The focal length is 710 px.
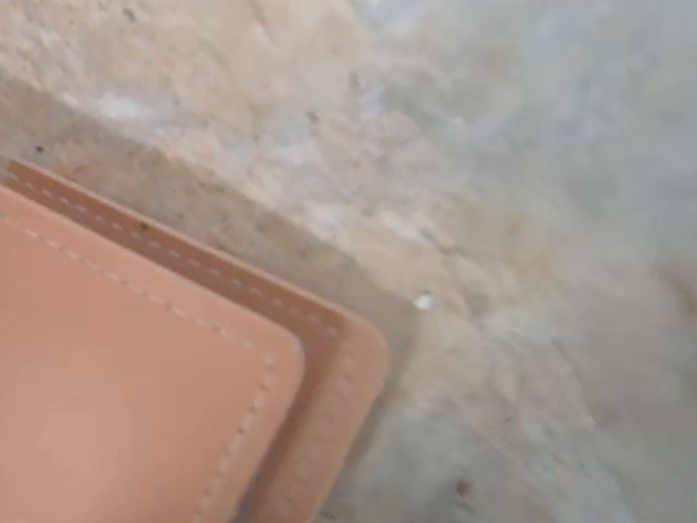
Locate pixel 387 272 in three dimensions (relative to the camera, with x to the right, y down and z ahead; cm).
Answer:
(0.4, 0.2, 9.9)

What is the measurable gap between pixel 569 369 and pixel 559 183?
0.065 ft

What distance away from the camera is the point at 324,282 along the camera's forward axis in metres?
0.099

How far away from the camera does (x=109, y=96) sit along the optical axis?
0.326ft

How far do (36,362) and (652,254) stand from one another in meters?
0.073

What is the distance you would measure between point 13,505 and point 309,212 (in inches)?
2.22

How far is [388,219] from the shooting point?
98 millimetres

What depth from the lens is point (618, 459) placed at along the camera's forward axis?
99 mm

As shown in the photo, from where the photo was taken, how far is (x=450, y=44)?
3.80 inches

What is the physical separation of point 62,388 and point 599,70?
0.071 m

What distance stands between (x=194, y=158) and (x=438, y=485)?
50 mm

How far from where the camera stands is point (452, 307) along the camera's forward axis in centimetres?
9.9

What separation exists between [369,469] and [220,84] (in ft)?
0.169

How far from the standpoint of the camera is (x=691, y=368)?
9.8 centimetres

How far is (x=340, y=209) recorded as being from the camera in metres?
0.099

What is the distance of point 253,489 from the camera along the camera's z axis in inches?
3.82

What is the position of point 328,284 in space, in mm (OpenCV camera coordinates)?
(-3, 3, 99)

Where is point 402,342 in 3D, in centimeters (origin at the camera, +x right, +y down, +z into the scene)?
(0.6, 1.0, 9.9)
